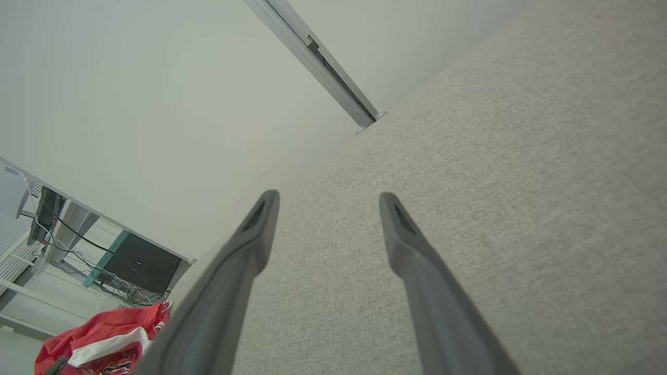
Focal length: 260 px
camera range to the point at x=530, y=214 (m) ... 0.150
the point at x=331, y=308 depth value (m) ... 0.212
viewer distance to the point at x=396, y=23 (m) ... 0.543
